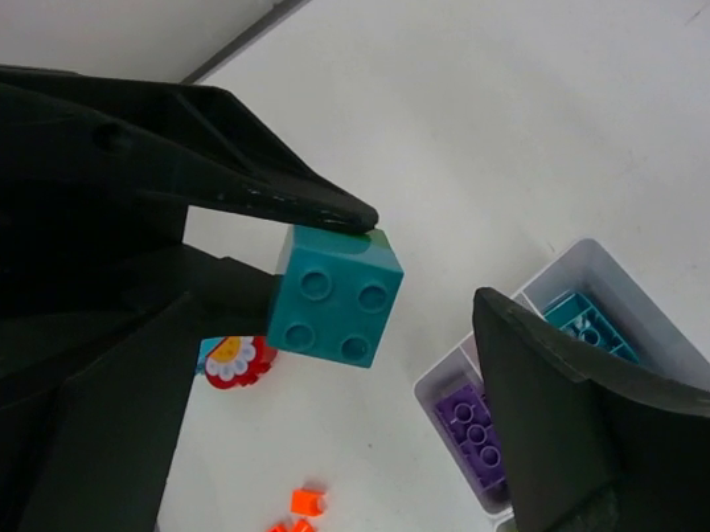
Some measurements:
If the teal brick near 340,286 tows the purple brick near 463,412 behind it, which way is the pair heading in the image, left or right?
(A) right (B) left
B
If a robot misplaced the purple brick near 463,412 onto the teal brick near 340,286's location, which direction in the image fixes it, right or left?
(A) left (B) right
B
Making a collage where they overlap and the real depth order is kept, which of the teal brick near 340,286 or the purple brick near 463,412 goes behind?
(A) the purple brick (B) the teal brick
A
